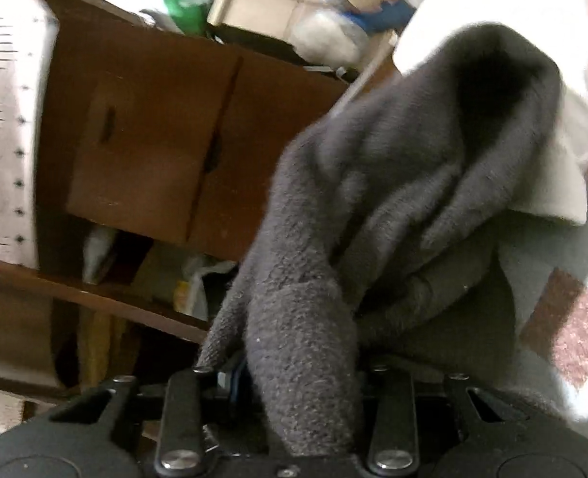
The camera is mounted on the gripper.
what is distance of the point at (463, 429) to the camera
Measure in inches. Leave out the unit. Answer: 2.5
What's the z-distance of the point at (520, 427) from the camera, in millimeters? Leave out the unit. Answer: 57
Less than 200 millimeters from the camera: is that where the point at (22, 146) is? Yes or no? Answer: No
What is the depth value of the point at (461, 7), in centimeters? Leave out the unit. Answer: 29.4
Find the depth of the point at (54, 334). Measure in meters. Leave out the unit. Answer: 0.487
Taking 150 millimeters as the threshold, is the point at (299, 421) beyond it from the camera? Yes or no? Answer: No
